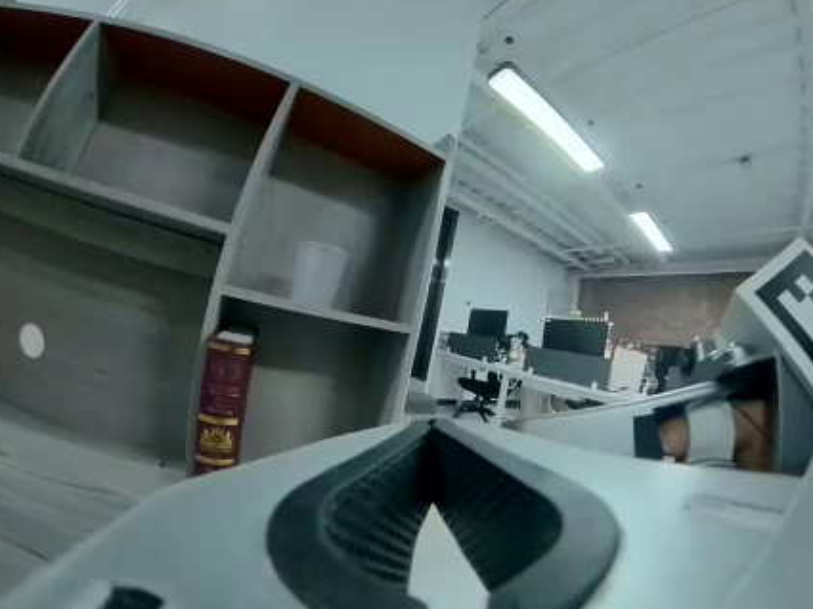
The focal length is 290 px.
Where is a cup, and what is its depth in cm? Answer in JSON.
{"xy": [318, 272], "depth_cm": 34.7}
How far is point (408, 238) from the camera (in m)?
0.489
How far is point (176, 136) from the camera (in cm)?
34.0
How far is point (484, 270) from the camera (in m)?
4.137
